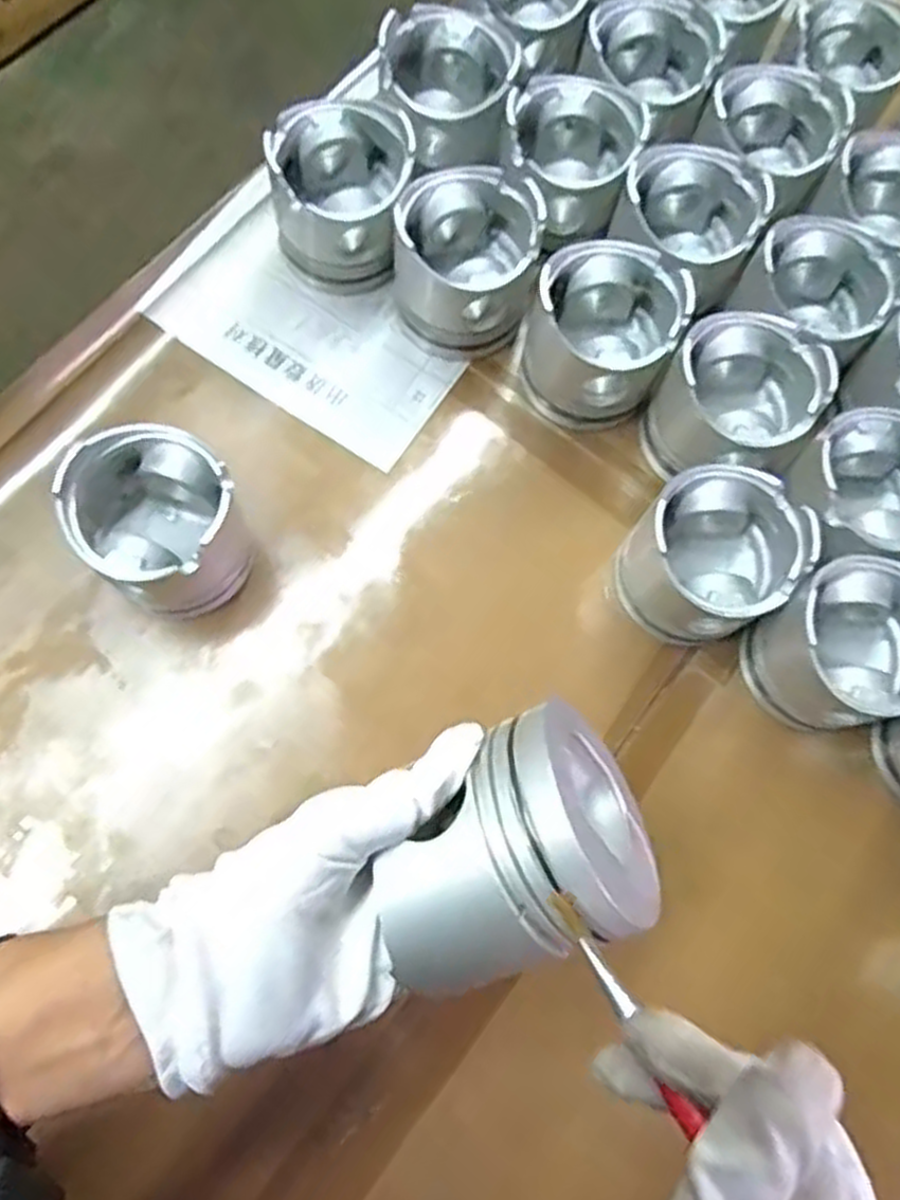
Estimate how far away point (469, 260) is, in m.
0.512
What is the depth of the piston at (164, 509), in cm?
49.4
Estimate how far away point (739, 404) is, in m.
0.490
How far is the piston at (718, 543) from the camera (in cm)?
50.2
